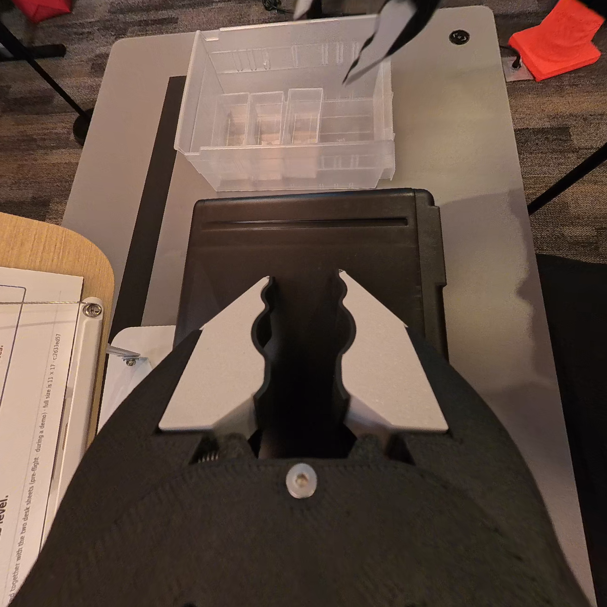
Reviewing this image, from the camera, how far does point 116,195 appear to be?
0.449 m

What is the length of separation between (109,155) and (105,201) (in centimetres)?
9.8

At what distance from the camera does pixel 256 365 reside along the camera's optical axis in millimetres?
79

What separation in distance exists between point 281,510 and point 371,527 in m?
0.016

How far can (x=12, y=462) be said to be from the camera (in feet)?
0.564

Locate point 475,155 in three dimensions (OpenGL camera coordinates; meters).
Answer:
(0.272, 0.233, -0.401)

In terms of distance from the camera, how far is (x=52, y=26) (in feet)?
5.411

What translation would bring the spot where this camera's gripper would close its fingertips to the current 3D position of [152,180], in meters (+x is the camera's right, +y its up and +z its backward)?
(-0.266, 0.201, -0.297)

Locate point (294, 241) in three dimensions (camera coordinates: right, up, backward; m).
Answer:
(-0.006, 0.039, -0.161)

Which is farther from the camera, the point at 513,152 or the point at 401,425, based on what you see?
the point at 513,152

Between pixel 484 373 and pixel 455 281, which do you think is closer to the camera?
pixel 484 373

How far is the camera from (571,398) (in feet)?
1.033

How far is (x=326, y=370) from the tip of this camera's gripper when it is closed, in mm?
55

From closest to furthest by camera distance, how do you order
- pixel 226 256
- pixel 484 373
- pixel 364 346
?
pixel 364 346 → pixel 226 256 → pixel 484 373

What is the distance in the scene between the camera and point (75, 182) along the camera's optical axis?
0.465 m

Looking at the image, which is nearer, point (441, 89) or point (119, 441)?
point (119, 441)

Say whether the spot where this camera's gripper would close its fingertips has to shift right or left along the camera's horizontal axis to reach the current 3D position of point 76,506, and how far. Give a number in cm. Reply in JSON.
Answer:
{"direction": "left", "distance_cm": 4.4}

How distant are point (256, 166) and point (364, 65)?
0.169 m

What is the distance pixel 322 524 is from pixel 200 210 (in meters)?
0.181

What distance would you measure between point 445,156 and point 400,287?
15.08 inches

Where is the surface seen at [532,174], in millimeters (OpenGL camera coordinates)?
(1004, 562, -1115)

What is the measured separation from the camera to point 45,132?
144.0 cm

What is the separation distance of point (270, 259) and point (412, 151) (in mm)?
389

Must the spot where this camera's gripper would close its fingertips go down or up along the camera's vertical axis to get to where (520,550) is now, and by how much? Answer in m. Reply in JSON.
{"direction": "down", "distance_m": 0.058}

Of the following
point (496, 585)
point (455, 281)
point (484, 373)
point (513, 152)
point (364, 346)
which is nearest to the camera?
point (496, 585)

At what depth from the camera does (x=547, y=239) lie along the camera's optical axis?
3.419 feet

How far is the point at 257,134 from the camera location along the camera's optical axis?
44.9cm
